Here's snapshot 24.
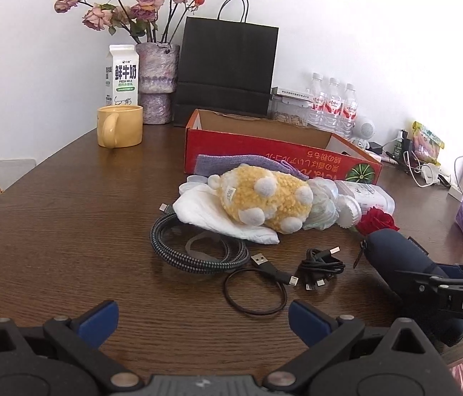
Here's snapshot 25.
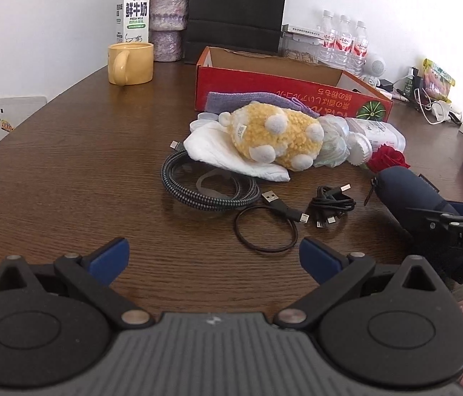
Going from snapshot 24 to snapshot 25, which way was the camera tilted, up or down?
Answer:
Down
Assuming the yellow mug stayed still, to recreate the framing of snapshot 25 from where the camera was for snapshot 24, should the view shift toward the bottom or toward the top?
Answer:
Toward the bottom
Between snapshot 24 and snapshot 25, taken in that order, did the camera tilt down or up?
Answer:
Down
